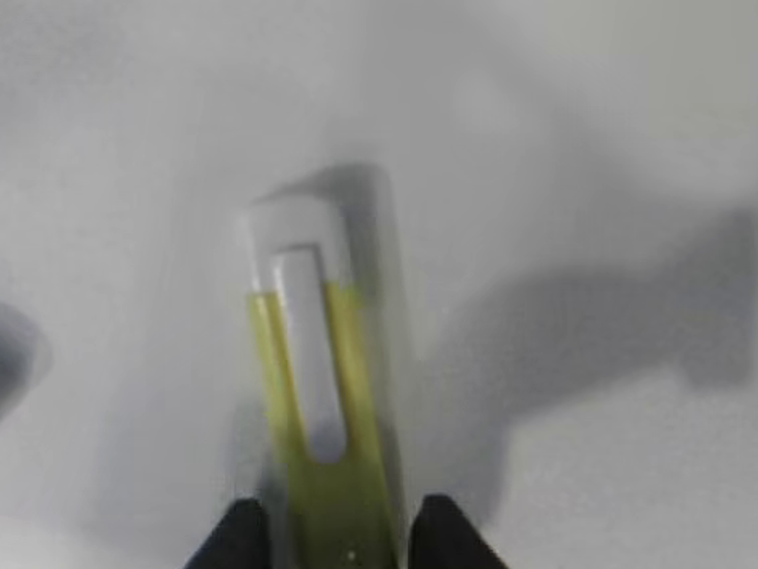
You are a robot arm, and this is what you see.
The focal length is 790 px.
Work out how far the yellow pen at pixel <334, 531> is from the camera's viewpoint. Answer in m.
0.116 meters.
